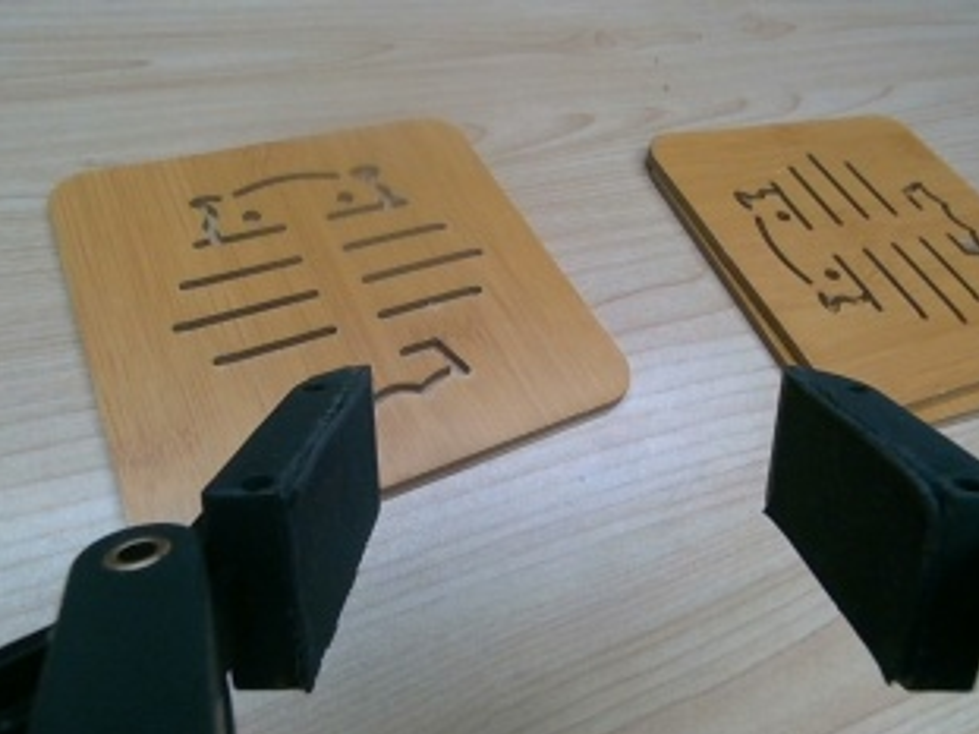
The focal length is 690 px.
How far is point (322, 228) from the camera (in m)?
0.220
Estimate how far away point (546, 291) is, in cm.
22.1
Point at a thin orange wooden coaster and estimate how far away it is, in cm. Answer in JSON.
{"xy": [281, 259], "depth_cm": 21.0}
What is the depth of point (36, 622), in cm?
14.2
